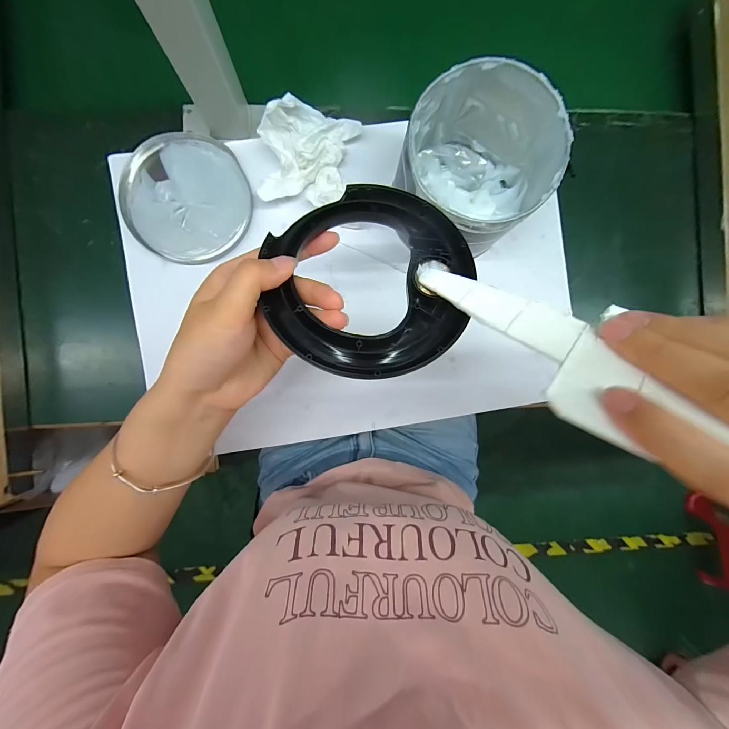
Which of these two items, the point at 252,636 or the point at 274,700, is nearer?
the point at 274,700

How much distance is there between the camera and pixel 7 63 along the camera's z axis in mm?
314

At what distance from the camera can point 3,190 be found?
0.991 ft

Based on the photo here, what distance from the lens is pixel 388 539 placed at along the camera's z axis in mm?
229

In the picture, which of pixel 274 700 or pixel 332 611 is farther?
pixel 332 611

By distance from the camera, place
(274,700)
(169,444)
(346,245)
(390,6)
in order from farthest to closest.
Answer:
(390,6) > (346,245) > (169,444) > (274,700)

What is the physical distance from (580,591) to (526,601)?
4.583 feet

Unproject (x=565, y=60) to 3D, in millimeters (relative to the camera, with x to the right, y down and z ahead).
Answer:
(385, -584, 588)

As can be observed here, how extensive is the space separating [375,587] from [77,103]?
25.71 inches

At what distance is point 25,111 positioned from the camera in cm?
33.1

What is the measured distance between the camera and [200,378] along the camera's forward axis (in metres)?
0.178

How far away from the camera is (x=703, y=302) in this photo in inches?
13.89

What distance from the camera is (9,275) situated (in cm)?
30.4

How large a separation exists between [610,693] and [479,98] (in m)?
0.425

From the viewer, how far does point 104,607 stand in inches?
7.95

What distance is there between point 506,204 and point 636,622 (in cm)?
167.0

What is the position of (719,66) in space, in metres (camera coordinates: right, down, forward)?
(0.358, -0.301, 0.309)

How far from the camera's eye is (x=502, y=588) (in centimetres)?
19.8

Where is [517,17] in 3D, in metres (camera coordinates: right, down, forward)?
(0.295, -0.669, 0.590)

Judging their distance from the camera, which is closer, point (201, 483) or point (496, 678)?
point (496, 678)

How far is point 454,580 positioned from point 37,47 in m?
0.684

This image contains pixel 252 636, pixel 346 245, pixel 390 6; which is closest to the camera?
pixel 252 636

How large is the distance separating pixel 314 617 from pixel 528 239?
38.9 centimetres
